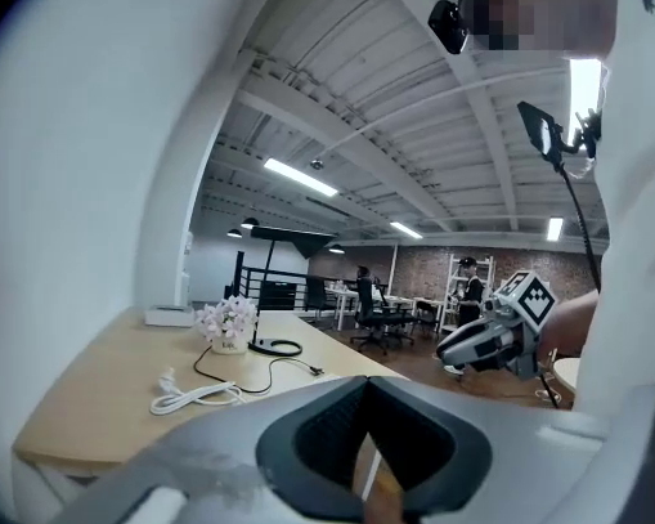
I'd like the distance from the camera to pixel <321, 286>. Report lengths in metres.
3.41 m
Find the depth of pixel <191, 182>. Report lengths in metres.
1.25 m
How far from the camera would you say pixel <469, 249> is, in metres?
3.67 m
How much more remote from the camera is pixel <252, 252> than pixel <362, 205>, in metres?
1.02 m
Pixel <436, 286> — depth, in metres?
4.03 m
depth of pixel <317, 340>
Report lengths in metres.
0.91 m
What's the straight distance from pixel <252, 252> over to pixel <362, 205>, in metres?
3.18 m
